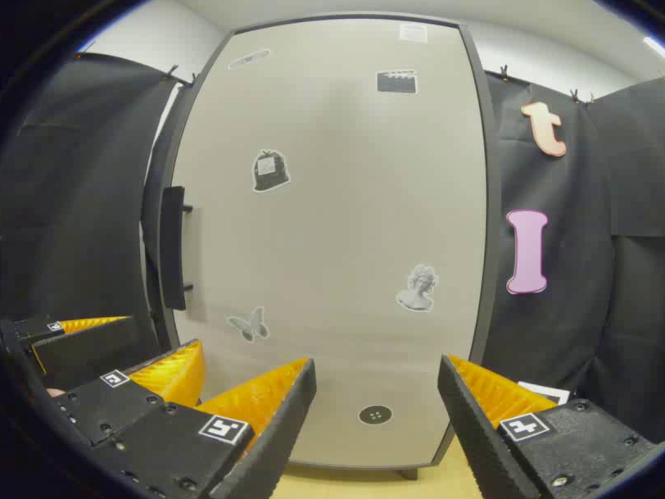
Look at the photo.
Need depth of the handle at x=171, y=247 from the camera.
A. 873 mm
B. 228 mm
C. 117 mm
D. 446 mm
B

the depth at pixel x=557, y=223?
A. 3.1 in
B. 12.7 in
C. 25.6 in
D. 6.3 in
C

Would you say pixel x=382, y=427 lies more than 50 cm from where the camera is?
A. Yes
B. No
B

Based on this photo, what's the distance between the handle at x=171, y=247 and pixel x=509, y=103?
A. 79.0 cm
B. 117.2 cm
B

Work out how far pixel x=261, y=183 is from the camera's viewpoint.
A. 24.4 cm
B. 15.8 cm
A

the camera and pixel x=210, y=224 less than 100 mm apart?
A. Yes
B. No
B

